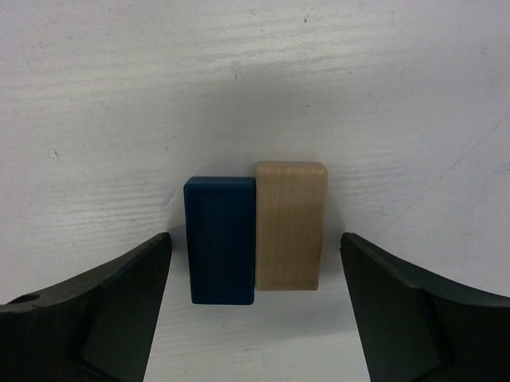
How much distance separates the camera from the dark blue block? No need to be exact. 130 mm
how wide would u say the dark blue block is
No need to be exact. 29 mm
